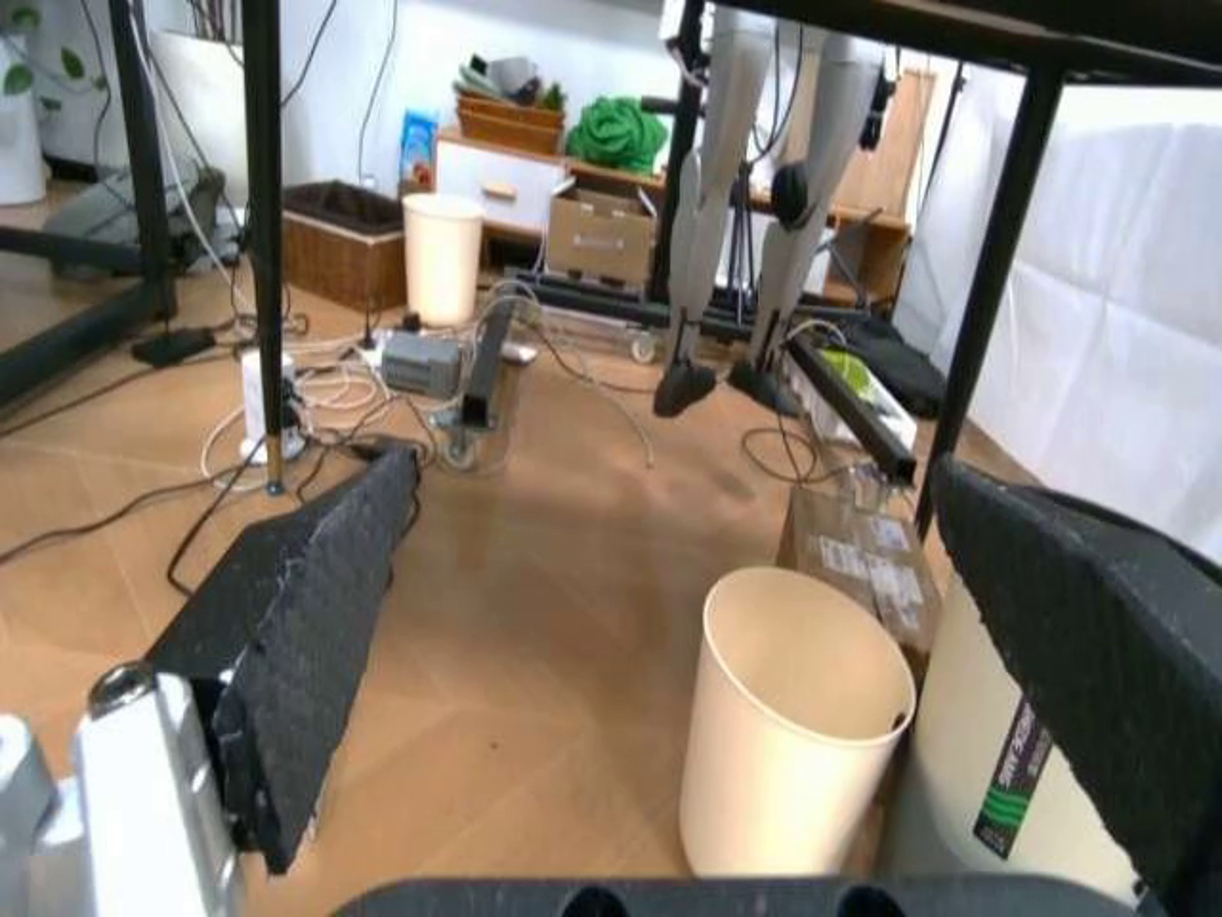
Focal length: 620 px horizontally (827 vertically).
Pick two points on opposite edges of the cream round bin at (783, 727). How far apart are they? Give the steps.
Physical span ≈ 20.0 cm
Opposite edges: (693, 716), (895, 742)
Span in the image = sqrt((895 - 693)^2 + (742 - 716)^2) = 204 px
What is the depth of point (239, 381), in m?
1.456
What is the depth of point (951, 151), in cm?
217.3
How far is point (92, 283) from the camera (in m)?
1.722
